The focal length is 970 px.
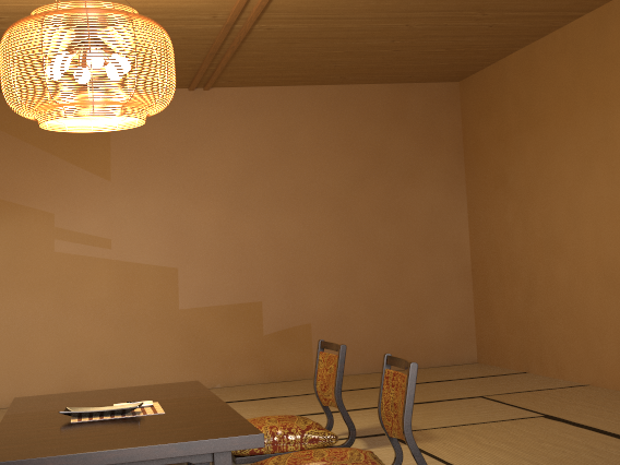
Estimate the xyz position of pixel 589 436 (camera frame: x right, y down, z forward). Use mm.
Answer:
(1415, 1029, 4846)

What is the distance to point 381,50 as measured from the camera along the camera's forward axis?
7187mm

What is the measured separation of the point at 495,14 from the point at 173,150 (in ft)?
9.74

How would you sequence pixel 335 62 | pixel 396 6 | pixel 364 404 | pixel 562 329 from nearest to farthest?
pixel 396 6
pixel 364 404
pixel 562 329
pixel 335 62

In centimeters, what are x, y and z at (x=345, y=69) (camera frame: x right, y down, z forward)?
(28, -129, 776)

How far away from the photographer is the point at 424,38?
6.90 m

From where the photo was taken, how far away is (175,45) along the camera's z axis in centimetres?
658

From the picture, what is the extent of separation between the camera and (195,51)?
6.81m

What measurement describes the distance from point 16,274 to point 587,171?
4424 millimetres

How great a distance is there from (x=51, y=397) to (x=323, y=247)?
3644 millimetres

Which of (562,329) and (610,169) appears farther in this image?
(562,329)

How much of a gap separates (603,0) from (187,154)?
3.52 meters

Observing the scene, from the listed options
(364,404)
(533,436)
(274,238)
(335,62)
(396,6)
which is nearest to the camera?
(533,436)

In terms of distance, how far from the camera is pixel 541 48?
7.13 meters

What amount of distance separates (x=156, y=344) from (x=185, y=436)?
4461 mm

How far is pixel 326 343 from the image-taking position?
206 inches

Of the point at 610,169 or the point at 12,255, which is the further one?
the point at 12,255

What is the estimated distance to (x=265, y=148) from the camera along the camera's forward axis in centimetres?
823

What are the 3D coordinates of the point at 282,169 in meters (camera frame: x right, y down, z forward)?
(-0.24, -0.53, 8.25)

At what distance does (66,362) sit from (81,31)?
4.18 meters

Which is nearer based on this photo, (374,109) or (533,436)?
(533,436)

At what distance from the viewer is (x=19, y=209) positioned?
7.74 metres

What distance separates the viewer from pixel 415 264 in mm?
8484
